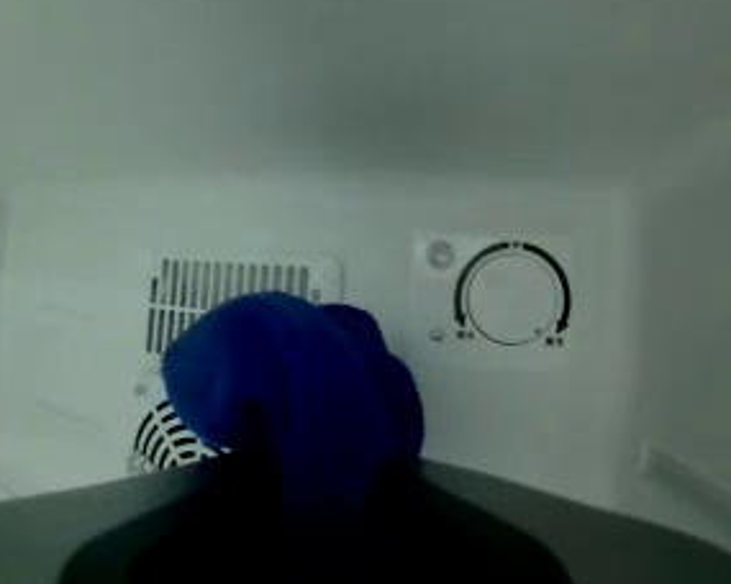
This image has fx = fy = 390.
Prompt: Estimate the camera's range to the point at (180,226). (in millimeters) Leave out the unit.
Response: 169

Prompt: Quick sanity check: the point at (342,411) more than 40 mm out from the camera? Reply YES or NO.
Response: YES

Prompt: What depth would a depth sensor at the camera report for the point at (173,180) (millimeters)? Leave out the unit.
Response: 164

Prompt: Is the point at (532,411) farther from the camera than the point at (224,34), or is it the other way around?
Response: point at (532,411)

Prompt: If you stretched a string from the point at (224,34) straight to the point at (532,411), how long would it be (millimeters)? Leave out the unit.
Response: 162

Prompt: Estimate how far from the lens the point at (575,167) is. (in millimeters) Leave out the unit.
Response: 126

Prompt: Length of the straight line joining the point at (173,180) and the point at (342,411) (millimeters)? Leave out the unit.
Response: 140

